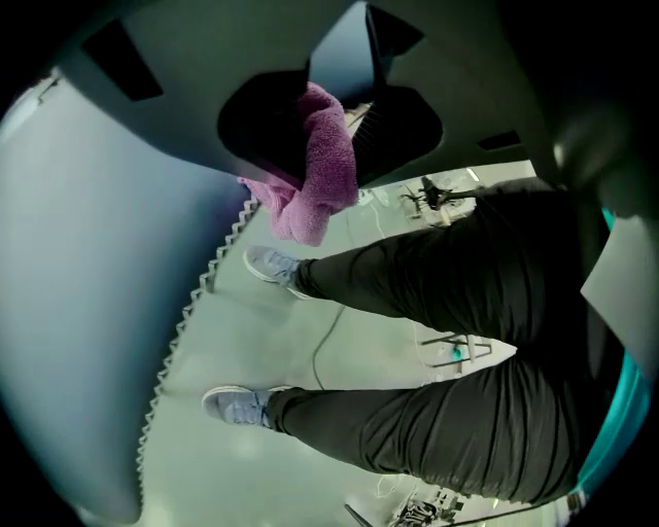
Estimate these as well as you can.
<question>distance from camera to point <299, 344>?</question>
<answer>21.5 in</answer>
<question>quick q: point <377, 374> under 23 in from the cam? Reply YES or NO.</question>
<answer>NO</answer>
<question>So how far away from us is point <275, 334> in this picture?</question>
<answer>19.9 in</answer>
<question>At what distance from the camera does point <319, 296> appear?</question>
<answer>17.7 in</answer>
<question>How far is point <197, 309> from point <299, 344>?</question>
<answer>14.5 in</answer>
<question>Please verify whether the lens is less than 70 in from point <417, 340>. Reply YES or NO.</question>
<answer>YES</answer>
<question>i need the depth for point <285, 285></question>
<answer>21.3 in</answer>
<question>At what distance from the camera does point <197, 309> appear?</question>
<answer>14.7 in</answer>
